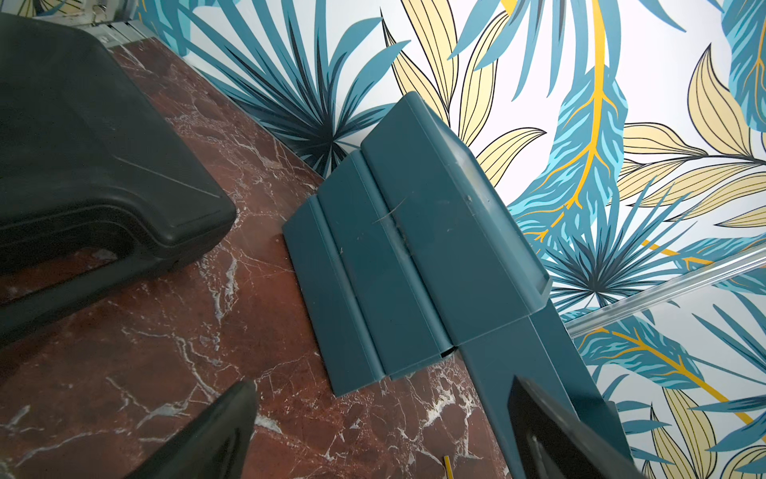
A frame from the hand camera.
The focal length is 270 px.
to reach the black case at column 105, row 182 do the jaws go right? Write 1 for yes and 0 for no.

0

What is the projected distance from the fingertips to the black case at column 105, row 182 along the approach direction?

Roughly 4.2in

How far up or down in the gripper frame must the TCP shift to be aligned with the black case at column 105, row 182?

1.6in up

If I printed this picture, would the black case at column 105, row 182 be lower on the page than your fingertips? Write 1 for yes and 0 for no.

0

